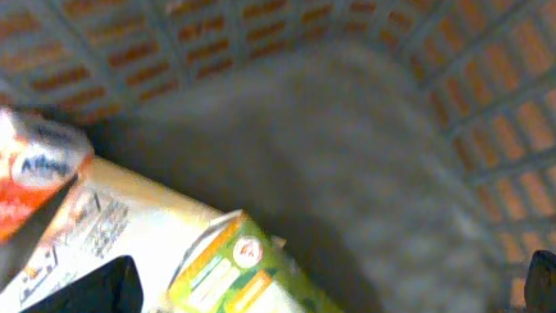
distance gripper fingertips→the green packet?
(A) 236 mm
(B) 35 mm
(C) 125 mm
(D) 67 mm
C
